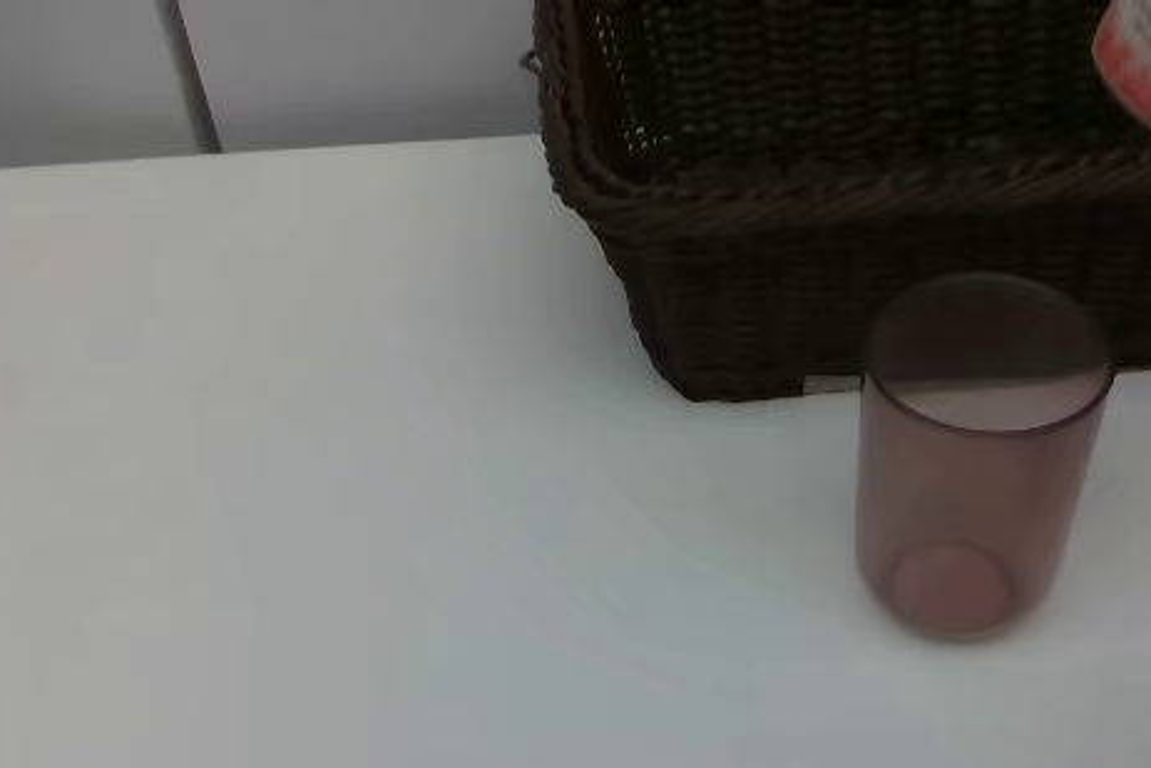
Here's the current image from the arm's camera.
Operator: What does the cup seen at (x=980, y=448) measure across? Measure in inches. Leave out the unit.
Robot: 2.5
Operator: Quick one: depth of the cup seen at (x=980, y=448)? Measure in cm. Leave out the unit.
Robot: 40.4
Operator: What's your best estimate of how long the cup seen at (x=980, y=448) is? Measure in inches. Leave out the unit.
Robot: 4.4
